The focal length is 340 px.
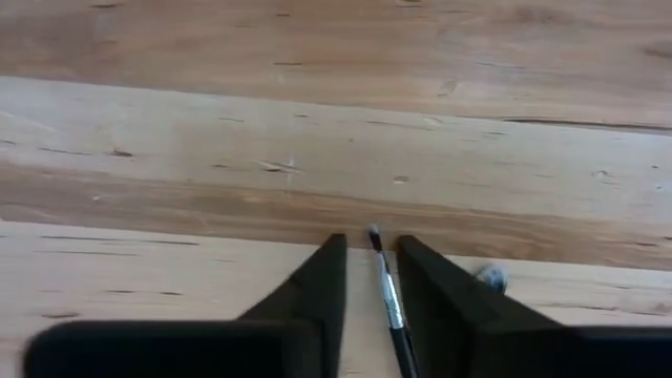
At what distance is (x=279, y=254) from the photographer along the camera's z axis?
3.51 inches

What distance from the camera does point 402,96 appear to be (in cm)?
7.4

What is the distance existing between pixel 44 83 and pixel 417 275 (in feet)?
0.32

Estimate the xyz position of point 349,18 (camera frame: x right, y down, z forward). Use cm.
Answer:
(0.2, -3.7, 7.2)

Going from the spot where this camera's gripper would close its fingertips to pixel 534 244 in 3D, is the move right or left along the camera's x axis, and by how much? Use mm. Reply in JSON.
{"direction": "right", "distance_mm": 40}

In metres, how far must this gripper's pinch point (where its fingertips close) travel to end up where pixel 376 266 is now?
0.02

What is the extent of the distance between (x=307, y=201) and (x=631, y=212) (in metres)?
0.08

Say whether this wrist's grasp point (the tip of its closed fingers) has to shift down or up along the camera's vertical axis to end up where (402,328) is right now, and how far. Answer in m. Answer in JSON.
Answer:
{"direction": "down", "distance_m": 0.019}

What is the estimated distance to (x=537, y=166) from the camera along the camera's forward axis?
8.0 centimetres

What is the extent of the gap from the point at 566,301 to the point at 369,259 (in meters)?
0.06

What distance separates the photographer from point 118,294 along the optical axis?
0.10m

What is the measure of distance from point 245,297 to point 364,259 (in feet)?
0.12

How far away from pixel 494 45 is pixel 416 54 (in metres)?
0.02

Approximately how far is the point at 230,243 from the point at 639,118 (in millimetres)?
103

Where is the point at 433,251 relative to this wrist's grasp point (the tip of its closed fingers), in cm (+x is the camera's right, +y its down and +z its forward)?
(1.4, -0.4, -2.2)

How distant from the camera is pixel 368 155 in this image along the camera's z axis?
0.259 feet

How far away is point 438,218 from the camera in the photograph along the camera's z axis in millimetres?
85

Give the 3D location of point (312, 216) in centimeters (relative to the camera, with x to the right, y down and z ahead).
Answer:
(-0.6, 0.6, 8.6)

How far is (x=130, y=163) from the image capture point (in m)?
0.09

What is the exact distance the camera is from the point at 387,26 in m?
0.07

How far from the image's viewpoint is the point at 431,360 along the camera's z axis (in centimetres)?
7.4

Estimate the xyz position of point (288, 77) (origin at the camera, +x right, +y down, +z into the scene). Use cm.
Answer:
(-1.1, -2.6, 7.5)
